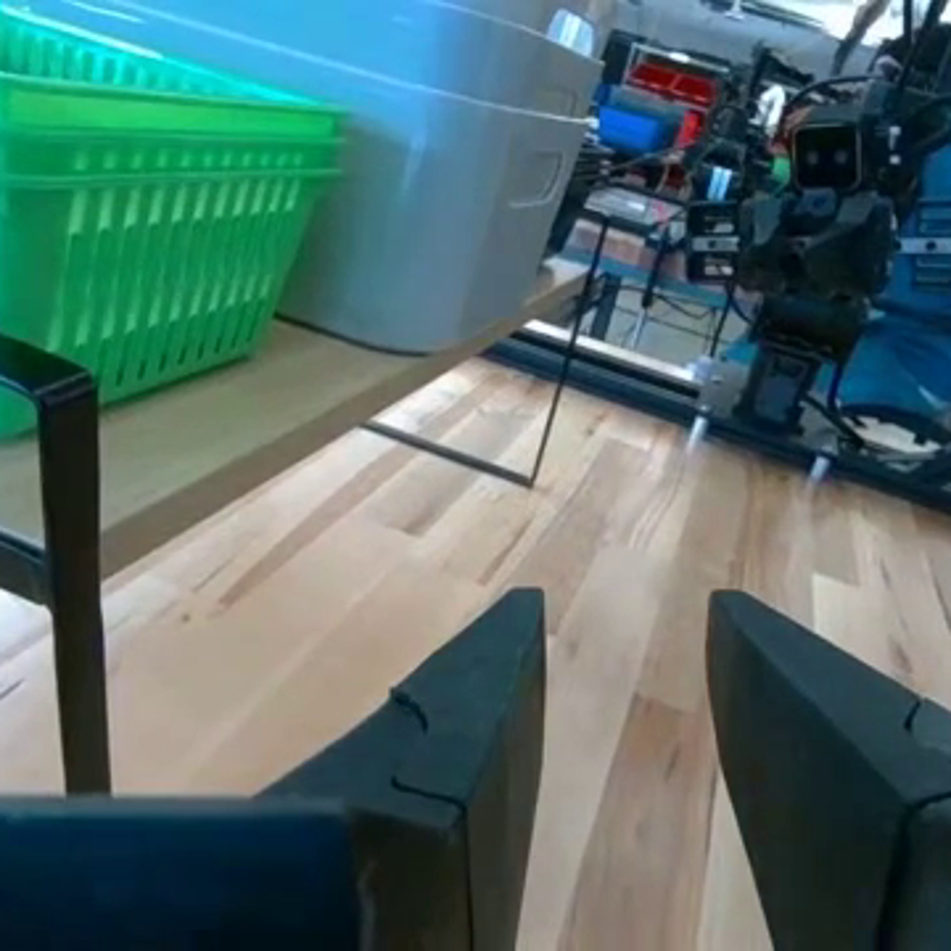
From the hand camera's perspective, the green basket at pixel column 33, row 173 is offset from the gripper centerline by 6 centimetres up.
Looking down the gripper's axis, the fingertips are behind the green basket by 5 centimetres.
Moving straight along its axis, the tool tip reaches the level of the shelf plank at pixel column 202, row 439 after 9 centimetres.
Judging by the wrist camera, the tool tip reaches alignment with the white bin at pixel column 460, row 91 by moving up.
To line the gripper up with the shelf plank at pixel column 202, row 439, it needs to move 9 centimetres to the left.
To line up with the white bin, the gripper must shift left.
